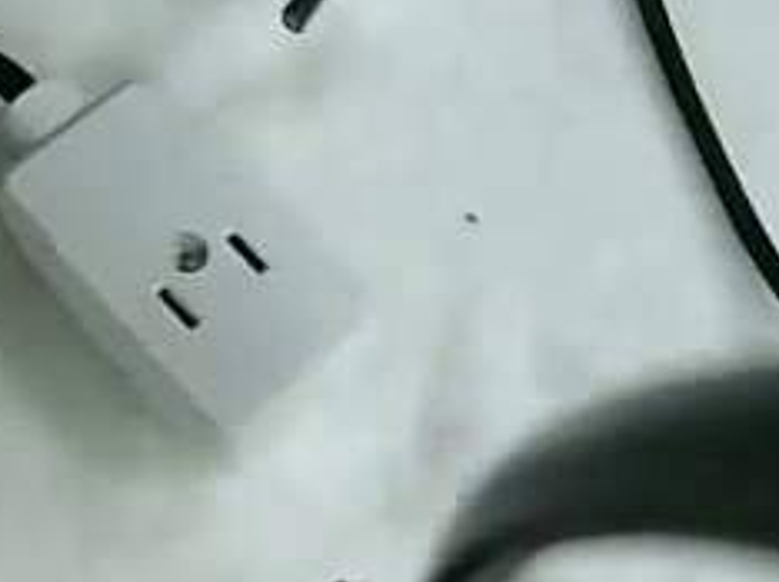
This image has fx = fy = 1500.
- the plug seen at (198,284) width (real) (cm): 2.9
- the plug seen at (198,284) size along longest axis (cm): 5.3
